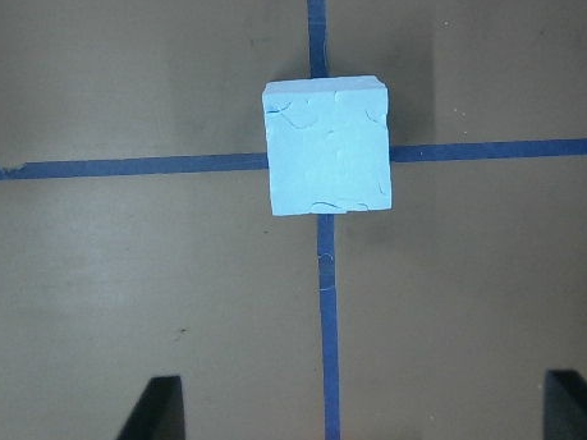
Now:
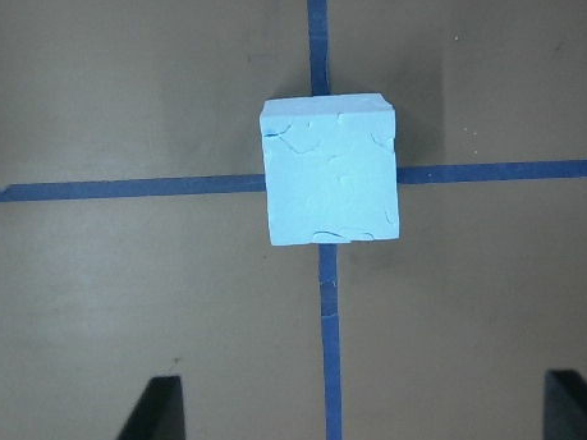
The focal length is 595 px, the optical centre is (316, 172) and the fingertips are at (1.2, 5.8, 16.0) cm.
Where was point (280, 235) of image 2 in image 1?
[281, 205]
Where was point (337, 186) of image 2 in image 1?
[334, 160]
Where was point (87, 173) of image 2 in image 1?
[99, 152]
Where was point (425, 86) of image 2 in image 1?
[417, 69]
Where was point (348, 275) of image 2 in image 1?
[345, 249]
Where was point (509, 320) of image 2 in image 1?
[498, 292]
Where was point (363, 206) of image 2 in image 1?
[359, 178]
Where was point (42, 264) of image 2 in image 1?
[56, 238]
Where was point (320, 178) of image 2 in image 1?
[318, 152]
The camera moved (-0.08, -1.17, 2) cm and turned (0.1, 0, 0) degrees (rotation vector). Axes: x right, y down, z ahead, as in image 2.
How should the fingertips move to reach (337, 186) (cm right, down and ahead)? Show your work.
Match in image 1: (334, 160)
Lens distortion: small
Corrected for the turn = (334, 160) rotated by (-0.1, 0, 0) degrees = (334, 161)
Parallax in y = 161 - 186 = -25 px
Pixels from centre = 161 - 172 = -11 px
Depth = (focal length × move down - pixels from centre × move ahead) / parallax = (595 × (-1.17) - (-11) × 2) / (-25) = (-696.15 - (-22)) / (-25) = -674.15 / (-25) = 27.0 cm
Right of the camera = (x - centre x) × depth / focal length = (337 - 316) × 27.0 / 595 = 1.0 cm
Down from the camera = (y - centre y) × depth / focal length = (186 - 172) × 27.0 / 595 = 0.6 cm
From the fingertips = (right, down, depth) - fingertips = (1.0, 0.6, 27.0) - (1.2, 5.8, 16.0) = (-0.2, -5.2, 11.0) cm
If I closed now, would that point be between the fingertips? no
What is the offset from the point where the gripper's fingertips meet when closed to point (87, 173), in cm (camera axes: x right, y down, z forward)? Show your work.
Match in image 1: (99, 152)
Lens distortion: small
Corrected for the turn = (99, 152) rotated by (-0.1, 0, 0) degrees = (99, 153)
Parallax in y = 153 - 173 = -20 px
Pixels from centre = 153 - 172 = -19 px
Depth = (focal length × move down - pixels from centre × move ahead) / parallax = (595 × (-1.17) - (-19) × 2) / (-20) = (-696.15 - (-38)) / (-20) = -658.15 / (-20) = 32.9 cm
Right of the camera = (x - centre x) × depth / focal length = (87 - 316) × 32.9 / 595 = -12.7 cm
Down from the camera = (y - centre y) × depth / focal length = (173 - 172) × 32.9 / 595 = 0.1 cm
From the fingertips = (right, down, depth) - fingertips = (-12.7, 0.1, 32.9) - (1.2, 5.8, 16.0) = (-13.9, -5.7, 16.9) cm
If I closed now, would that point be between the fingertips? no
